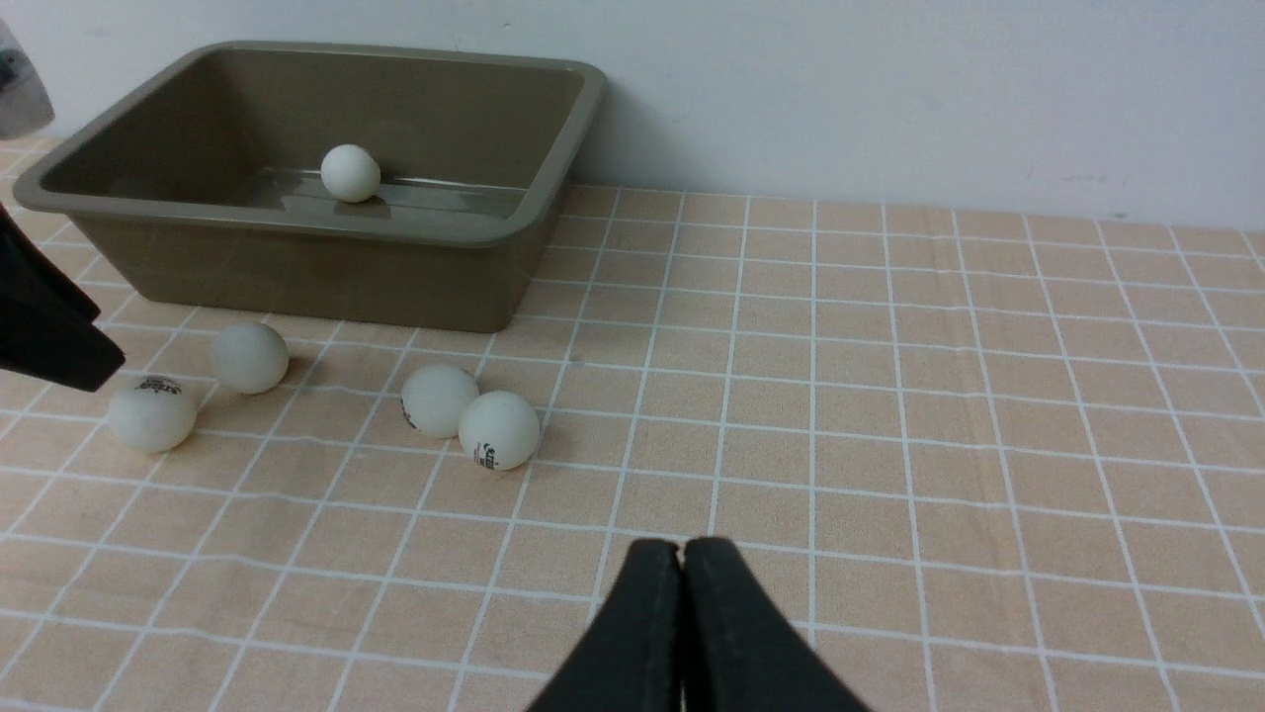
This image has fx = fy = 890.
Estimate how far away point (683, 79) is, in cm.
61.3
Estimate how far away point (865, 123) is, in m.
0.609
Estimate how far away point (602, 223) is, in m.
0.632
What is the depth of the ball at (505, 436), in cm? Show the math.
Real span ≈ 3.8 cm
Edge pixels: (472, 403), (527, 458)
Span in the image = √((527 − 472)² + (458 − 403)²) = 78 px
Depth = focal length × real span ÷ span in the image = 890 × 3.8 ÷ 78 = 43.4 cm
